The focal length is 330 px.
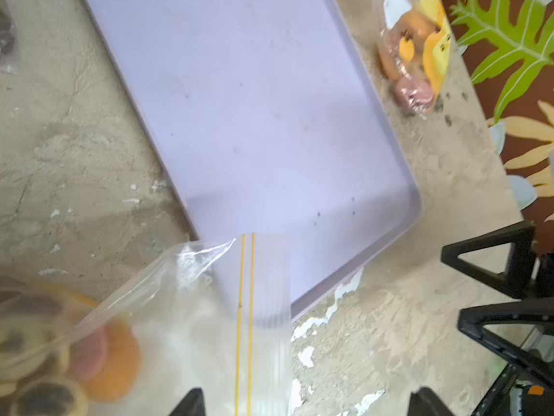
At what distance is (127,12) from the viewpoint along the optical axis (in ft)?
0.877

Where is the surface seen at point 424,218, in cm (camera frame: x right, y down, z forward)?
(18.7, 1.2, 39.3)

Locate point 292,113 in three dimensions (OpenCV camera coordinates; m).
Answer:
(0.017, -0.085, 0.324)

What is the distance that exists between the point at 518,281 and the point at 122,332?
31.4 cm

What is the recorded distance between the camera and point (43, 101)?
22.5cm

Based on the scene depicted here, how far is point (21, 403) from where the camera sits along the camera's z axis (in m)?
0.160

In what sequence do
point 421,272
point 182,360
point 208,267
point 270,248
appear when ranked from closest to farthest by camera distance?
1. point 182,360
2. point 208,267
3. point 270,248
4. point 421,272

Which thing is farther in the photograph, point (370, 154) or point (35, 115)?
point (370, 154)

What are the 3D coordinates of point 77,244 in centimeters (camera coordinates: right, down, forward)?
(-11.9, 2.1, 21.1)

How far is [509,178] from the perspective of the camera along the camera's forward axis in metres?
0.608

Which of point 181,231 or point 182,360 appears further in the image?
point 181,231

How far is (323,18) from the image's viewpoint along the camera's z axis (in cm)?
39.0

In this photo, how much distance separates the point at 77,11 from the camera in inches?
9.90

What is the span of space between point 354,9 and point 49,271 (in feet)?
1.431

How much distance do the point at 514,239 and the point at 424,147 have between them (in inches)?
8.12

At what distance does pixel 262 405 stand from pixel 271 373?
2.1cm

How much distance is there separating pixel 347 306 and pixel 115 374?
19.0 centimetres

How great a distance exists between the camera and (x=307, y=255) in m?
0.286

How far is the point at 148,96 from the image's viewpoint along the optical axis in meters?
0.256

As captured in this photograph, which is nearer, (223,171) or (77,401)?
(77,401)

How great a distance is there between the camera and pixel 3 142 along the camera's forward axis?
0.208 metres

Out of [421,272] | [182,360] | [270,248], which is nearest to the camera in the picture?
[182,360]

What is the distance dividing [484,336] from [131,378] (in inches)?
8.72
